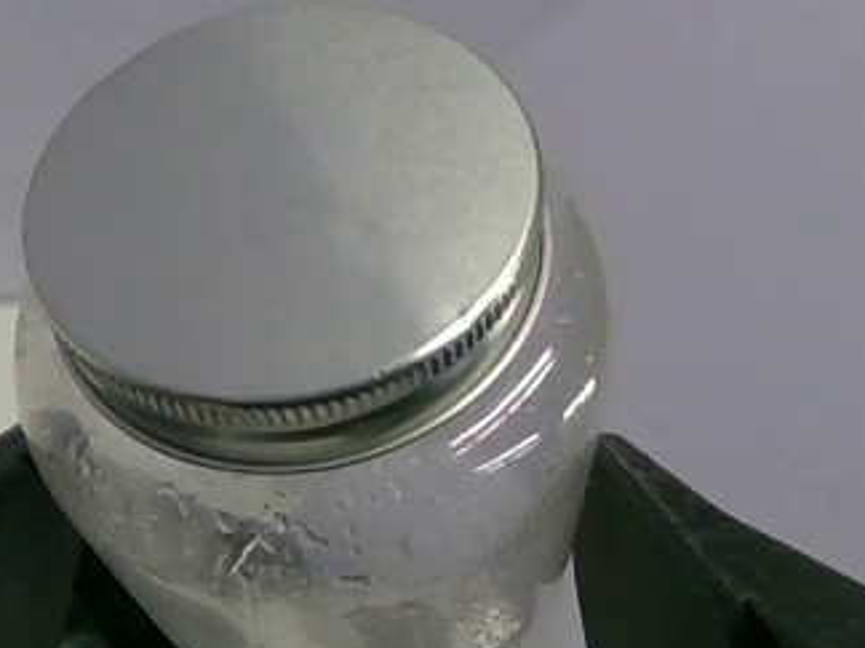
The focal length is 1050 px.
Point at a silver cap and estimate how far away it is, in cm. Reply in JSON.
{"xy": [284, 220], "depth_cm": 9.7}
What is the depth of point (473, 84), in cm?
10.3
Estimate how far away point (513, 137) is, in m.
0.10
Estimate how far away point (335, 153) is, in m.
0.10
